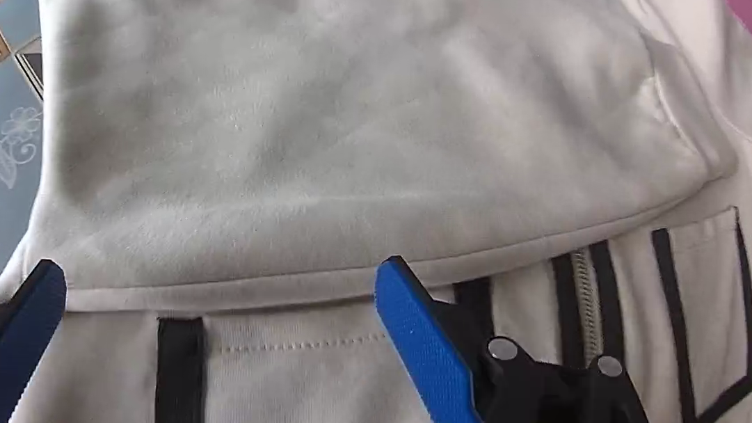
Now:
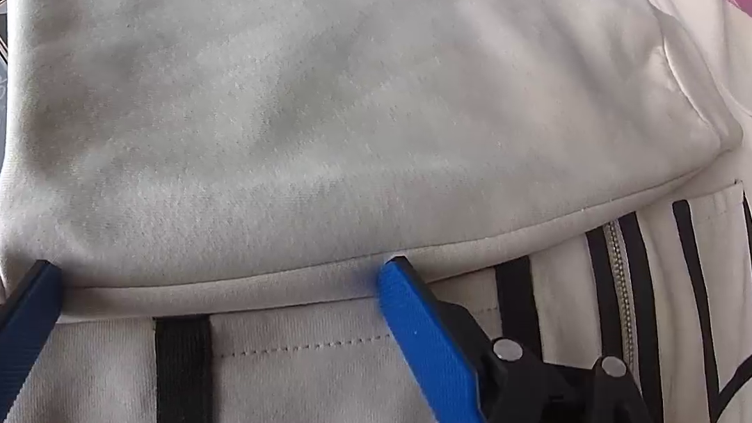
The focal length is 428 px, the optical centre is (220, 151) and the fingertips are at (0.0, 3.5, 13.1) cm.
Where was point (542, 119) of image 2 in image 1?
[513, 152]
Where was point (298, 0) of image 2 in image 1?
[295, 47]
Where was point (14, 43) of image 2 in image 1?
[48, 83]
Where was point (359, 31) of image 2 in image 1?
[347, 76]
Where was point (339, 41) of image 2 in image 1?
[328, 86]
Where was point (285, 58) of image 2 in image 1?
[279, 102]
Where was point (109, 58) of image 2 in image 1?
[129, 100]
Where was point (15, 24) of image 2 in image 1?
[49, 66]
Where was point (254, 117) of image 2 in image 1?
[249, 154]
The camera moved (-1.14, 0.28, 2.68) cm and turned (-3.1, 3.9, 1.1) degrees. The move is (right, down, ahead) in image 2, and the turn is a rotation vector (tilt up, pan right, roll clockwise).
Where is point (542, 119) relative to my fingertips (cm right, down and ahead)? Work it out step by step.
In image 1: (513, 152)
Lens distortion: too large to triangulate
Estimated depth ≈ 13.1 cm
Right of the camera ≈ 12.5 cm
Down from the camera ≈ -1.2 cm
Offset = (right, down, depth) − fingertips = (12.5, -1.2, 13.1) − (0.0, 3.5, 13.1) = (12.5, -4.7, 0.0) cm
Between the fingers? no
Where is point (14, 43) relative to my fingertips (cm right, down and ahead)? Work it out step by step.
In image 1: (48, 83)
Lens distortion: too large to triangulate
Estimated depth ≈ 15.2 cm
Right of the camera ≈ -8.2 cm
Down from the camera ≈ -4.3 cm
Offset = (right, down, depth) − fingertips = (-8.2, -4.3, 15.2) − (0.0, 3.5, 13.1) = (-8.2, -7.8, 2.1) cm
Between the fingers? no
